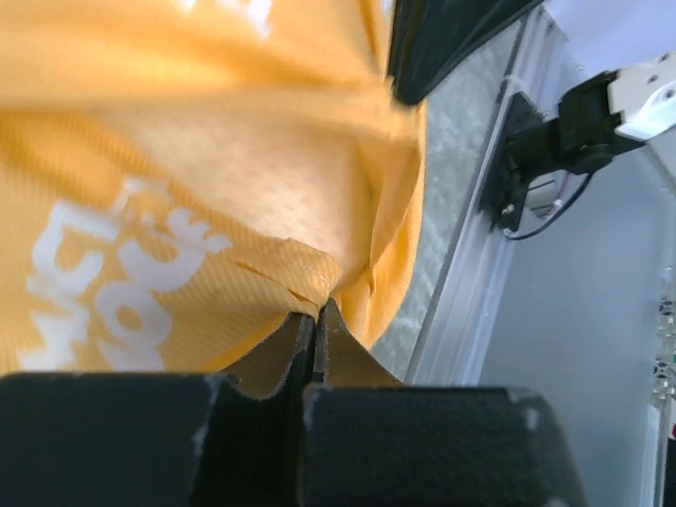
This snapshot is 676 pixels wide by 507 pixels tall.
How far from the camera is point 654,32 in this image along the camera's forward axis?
2.023 ft

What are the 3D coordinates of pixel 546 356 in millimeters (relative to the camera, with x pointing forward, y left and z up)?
(533, -273, -130)

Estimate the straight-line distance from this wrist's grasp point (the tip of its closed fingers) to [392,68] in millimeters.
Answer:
92

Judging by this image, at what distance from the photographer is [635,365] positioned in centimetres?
66.1

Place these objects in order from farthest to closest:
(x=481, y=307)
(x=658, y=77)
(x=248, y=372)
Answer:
(x=481, y=307) → (x=658, y=77) → (x=248, y=372)

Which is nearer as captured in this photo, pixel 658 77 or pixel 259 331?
pixel 259 331

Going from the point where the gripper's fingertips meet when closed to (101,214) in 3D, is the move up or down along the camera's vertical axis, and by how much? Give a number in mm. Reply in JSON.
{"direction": "up", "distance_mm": 33}

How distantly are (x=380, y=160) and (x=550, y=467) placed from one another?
147mm

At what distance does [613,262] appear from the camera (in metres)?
0.666

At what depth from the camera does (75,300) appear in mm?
154

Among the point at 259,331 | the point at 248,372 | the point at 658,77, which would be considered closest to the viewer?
the point at 248,372

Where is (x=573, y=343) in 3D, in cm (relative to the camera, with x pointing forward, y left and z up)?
(57.0, -32.9, -12.2)

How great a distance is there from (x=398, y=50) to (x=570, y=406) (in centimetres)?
56.8

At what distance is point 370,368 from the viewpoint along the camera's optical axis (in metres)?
0.083

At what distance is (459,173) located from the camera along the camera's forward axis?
48.9cm

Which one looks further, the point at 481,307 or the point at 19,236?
the point at 481,307

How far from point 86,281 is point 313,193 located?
0.298 ft

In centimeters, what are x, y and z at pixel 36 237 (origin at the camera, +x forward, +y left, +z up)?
(14.6, 10.7, 0.7)

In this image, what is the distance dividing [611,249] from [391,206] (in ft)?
2.135

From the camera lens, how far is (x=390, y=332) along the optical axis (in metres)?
0.401

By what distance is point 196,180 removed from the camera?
0.149m

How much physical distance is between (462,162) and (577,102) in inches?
5.18

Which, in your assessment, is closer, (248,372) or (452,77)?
(248,372)

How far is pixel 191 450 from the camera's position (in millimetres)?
33

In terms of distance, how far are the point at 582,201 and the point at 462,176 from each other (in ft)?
0.905

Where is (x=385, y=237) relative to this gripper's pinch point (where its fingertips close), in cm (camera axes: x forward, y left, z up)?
(2.9, -2.7, 2.6)

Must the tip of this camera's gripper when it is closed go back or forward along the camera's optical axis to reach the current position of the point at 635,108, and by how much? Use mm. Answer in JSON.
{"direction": "forward", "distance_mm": 235}
